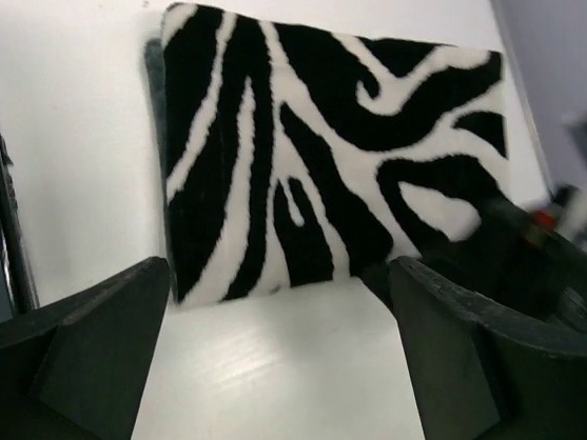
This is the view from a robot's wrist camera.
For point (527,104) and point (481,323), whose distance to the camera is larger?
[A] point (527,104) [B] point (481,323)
[A] point (527,104)
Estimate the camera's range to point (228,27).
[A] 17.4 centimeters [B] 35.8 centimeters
[B] 35.8 centimeters
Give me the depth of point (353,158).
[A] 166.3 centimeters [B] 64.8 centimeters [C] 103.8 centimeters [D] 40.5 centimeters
[D] 40.5 centimeters
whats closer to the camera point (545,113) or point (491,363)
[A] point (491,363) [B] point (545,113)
[A] point (491,363)
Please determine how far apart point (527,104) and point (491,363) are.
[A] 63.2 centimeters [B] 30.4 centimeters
[A] 63.2 centimeters
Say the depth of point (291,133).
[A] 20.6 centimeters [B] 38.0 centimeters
[B] 38.0 centimeters
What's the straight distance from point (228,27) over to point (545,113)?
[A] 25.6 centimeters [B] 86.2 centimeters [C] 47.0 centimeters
[C] 47.0 centimeters
